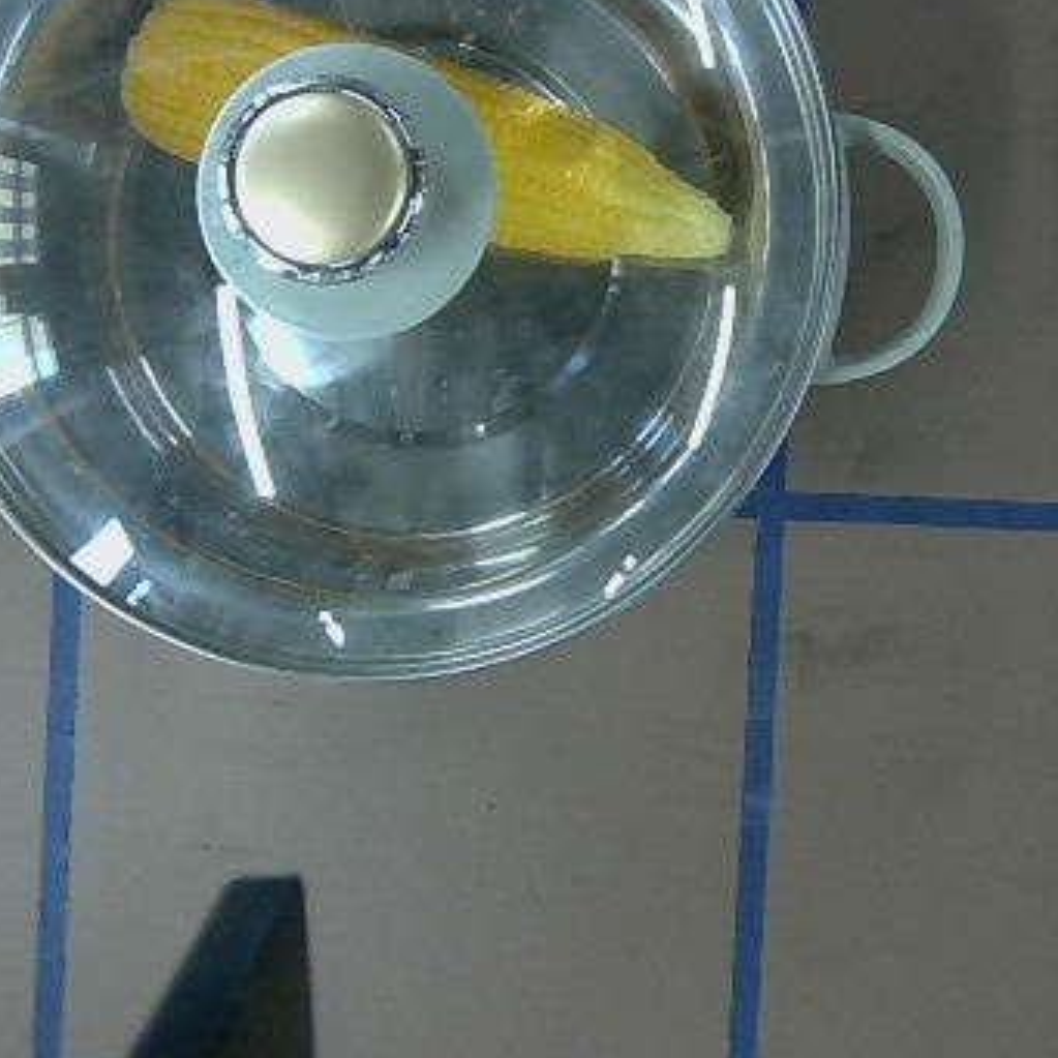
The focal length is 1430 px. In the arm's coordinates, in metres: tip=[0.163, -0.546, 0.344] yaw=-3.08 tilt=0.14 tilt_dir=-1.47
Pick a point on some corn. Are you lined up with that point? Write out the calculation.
Corn: pixel (581, 193)
Where the gripper would land: (674, 580)
Offset right in the image: about -0.027 m
Offset up in the image: about 0.120 m
Image right, in the arm's axes = (cos(yaw), sin(yaw)) = (cos(-3.08), sin(-3.08)) = (-0.998, -0.062)
Image up, in the arm's axes = (-sin(yaw), cos(yaw)) = (0.062, -0.998)
Move = offset right * image right + offset up * image up = -0.027 * (-0.998, -0.062) + 0.120 * (0.062, -0.998) = (0.034, -0.118) m
Target = tip + move = (0.163, -0.546) + (0.034, -0.118) = (0.197, -0.664) m
Distance to move = sqrt(0.034^2 + (-0.118)^2) = 0.123 m
Lined up (within 0.02 m)? 0.123 >= 0.02, so no
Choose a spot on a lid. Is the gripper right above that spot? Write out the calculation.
Lid: pixel (367, 218)
Where the gripper would land: (674, 580)
Offset right in the image: about -0.068 m
Offset up in the image: about 0.098 m
Image right, in the arm's axes = (cos(yaw), sin(yaw)) = (cos(-3.08), sin(-3.08)) = (-0.998, -0.062)
Image up, in the arm's axes = (-sin(yaw), cos(yaw)) = (0.062, -0.998)
Move = offset right * image right + offset up * image up = -0.068 * (-0.998, -0.062) + 0.098 * (0.062, -0.998) = (0.074, -0.094) m
Target = tip + move = (0.163, -0.546) + (0.074, -0.094) = (0.237, -0.640) m
Distance to move = sqrt(0.074^2 + (-0.094)^2) = 0.120 m
Lined up (within 0.02 m)? 0.120 >= 0.02, so no
